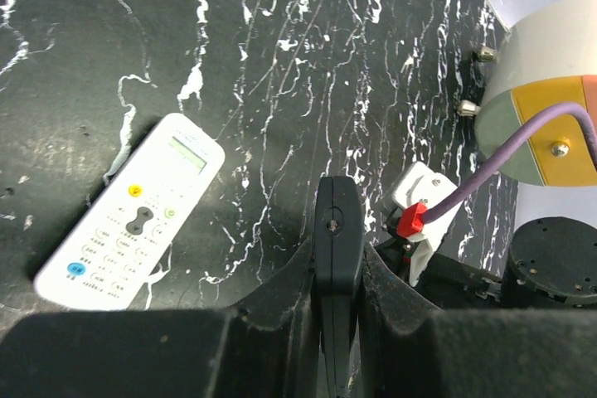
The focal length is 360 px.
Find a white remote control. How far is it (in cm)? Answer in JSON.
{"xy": [91, 277], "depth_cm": 20.1}
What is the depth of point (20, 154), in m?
0.195
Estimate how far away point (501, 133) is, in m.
0.535
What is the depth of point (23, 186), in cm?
19.6
